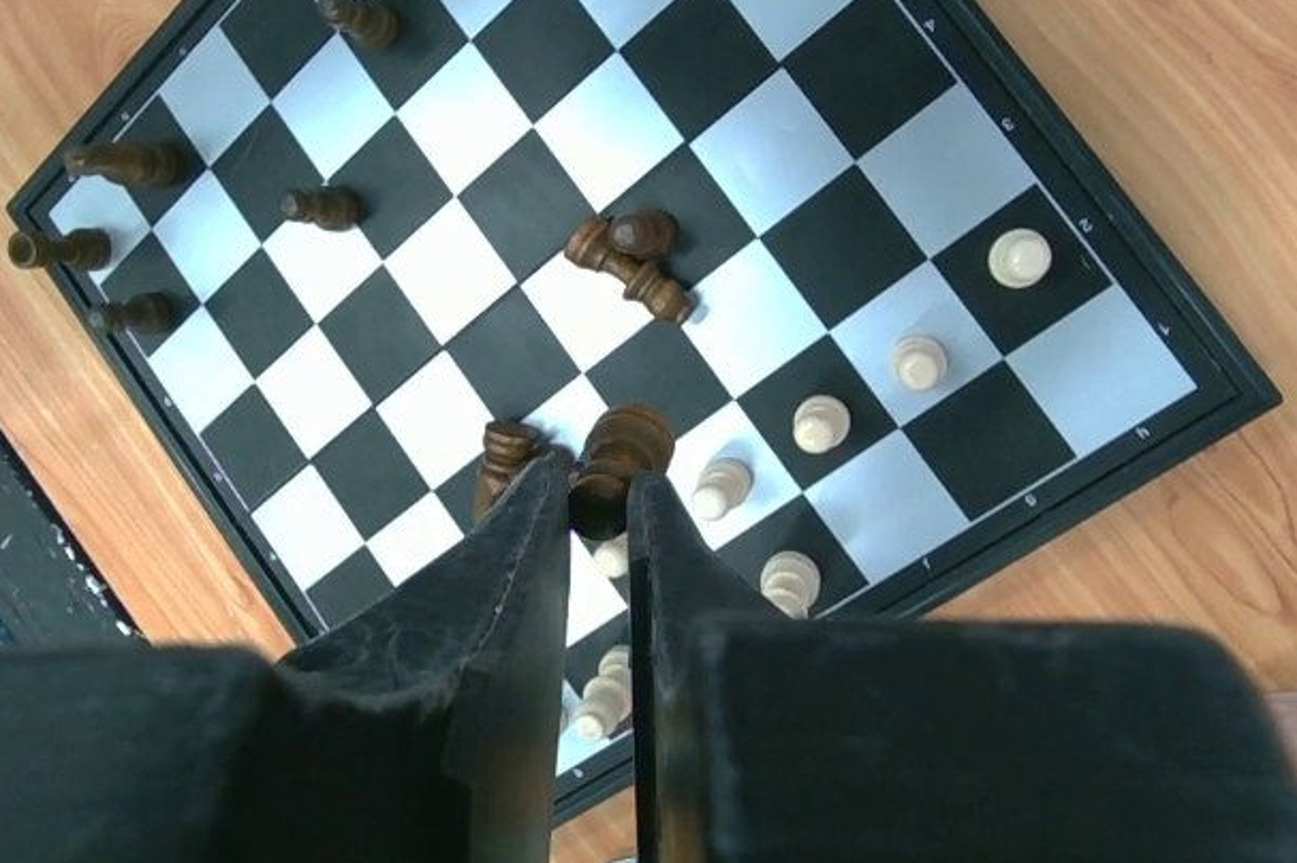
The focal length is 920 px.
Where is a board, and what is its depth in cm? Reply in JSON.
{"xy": [699, 43], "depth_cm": 27.6}
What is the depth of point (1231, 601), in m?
0.27
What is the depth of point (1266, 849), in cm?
2.9
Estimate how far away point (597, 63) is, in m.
0.28
